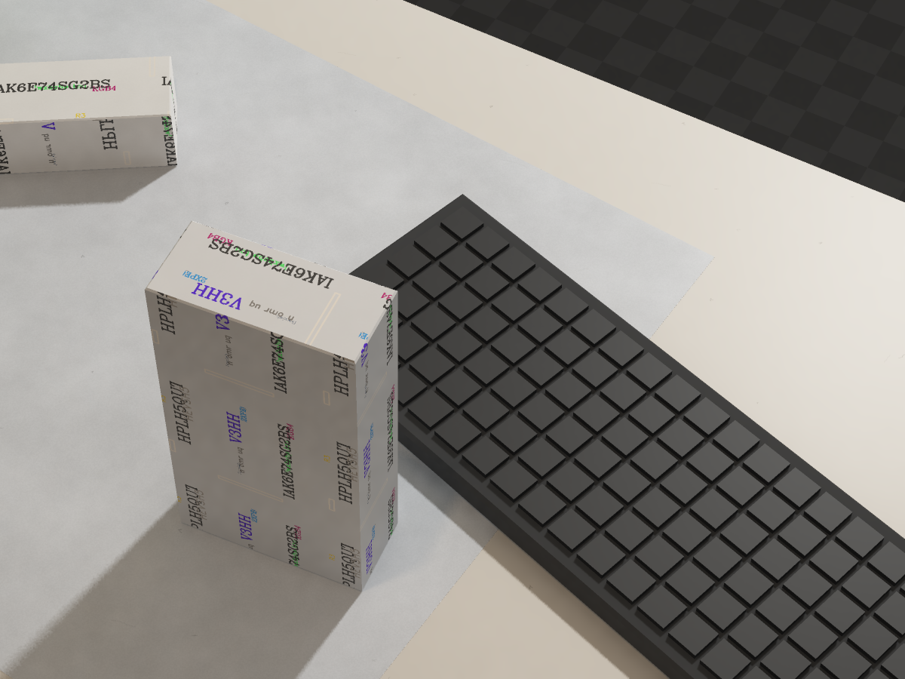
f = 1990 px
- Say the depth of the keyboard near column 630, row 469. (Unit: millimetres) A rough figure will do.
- Looks like 945 mm.
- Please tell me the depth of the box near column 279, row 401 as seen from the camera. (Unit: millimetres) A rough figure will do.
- It's roughly 827 mm from the lens.
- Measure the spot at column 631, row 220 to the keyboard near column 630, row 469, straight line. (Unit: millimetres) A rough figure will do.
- I'd say 175 mm.
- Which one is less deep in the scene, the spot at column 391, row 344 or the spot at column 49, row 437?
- The spot at column 391, row 344, by the look of it.
